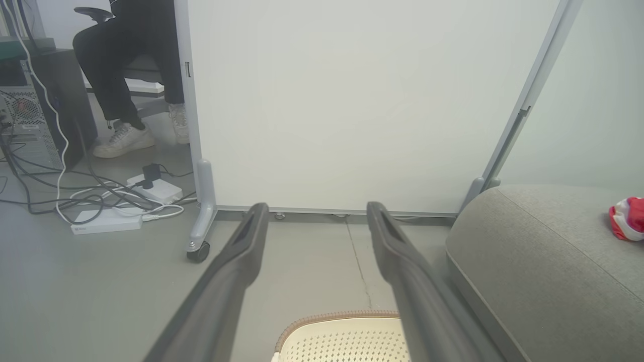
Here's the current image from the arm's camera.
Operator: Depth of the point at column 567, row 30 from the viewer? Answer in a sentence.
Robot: From where the picture was taken, the point at column 567, row 30 is about 64.8cm away.
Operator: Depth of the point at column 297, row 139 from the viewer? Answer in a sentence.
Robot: From where the picture was taken, the point at column 297, row 139 is about 70.0cm away.
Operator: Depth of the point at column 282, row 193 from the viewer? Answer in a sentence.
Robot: From where the picture was taken, the point at column 282, row 193 is about 78.6cm away.
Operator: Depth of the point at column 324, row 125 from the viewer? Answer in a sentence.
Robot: From where the picture was taken, the point at column 324, row 125 is about 69.1cm away.
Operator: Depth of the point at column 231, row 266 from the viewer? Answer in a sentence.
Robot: From where the picture was taken, the point at column 231, row 266 is about 7.2cm away.
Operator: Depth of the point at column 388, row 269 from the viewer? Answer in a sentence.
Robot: From where the picture was taken, the point at column 388, row 269 is about 7.8cm away.
